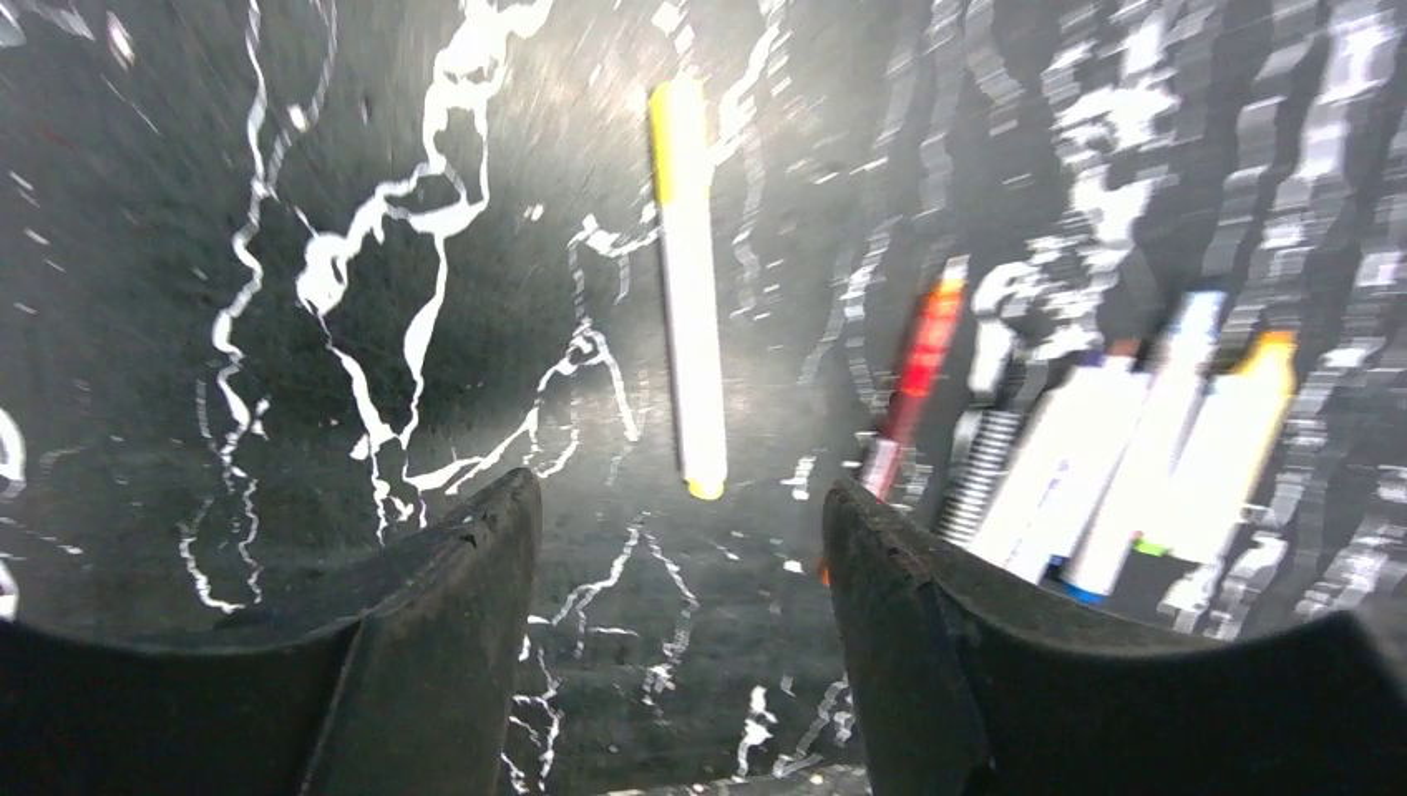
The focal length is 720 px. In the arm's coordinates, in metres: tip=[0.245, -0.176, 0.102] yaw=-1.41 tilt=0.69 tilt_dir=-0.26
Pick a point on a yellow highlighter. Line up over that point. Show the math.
Yellow highlighter: at (676, 100)
Going straight down, the gripper lands at: (601, 400)
Gap right in the image ≈ 0.022 m
Gap up in the image ≈ 0.087 m
Image right, in the arm's axes = (cos(yaw), sin(yaw)) = (cos(-1.41), sin(-1.41)) = (0.160, -0.987)
Image up, in the arm's axes = (-sin(yaw), cos(yaw)) = (0.987, 0.160)
Move = gap right · image right + gap up · image up = 0.022 · (0.160, -0.987) + 0.087 · (0.987, 0.160) = (0.089, -0.008) m
Target = tip + move = (0.245, -0.176) + (0.089, -0.008) = (0.334, -0.184) m
Length of the move = √(0.089² + (-0.008)²) = 0.089 m
Lined up already (within 0.02 m)? 0.089 ≥ 0.02, so no
